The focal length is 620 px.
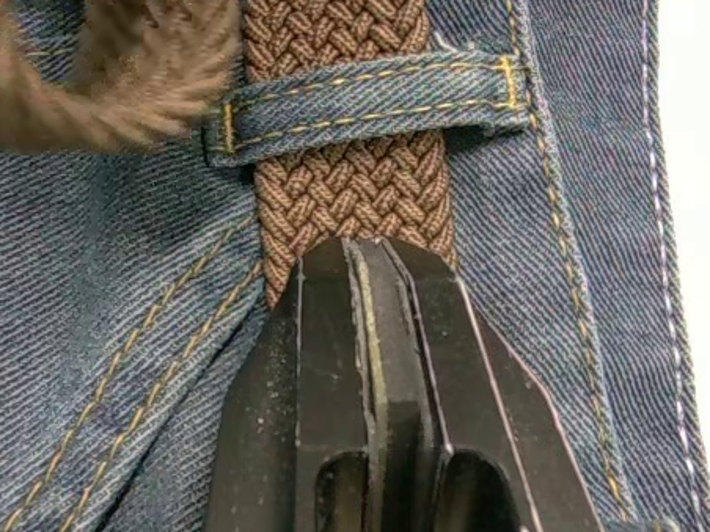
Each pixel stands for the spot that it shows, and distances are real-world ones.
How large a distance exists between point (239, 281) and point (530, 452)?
5.6cm

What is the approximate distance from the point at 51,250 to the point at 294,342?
0.183ft

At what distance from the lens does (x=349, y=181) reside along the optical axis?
9.8 centimetres

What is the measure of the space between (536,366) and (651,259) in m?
0.029

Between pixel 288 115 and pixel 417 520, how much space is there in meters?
0.063

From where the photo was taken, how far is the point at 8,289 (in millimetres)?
97

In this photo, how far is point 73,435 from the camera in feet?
0.293

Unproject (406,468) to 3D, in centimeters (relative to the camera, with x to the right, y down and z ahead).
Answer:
(0.5, 2.0, 6.3)

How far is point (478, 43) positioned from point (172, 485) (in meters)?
0.085

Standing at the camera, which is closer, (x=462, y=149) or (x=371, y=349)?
(x=371, y=349)

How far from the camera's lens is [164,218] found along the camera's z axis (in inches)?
3.95

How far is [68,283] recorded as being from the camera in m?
0.099

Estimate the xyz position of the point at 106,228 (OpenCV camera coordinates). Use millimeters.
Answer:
(-41, -6, 101)

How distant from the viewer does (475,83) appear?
0.100m

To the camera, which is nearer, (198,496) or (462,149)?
(198,496)

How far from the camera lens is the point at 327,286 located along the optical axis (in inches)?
2.92

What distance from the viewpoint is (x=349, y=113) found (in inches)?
3.87

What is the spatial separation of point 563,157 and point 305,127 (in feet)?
0.148

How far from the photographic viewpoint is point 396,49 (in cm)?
10.0

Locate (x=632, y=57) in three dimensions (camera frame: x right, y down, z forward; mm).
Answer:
(52, -39, 113)

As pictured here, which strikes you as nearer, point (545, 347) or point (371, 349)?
point (371, 349)
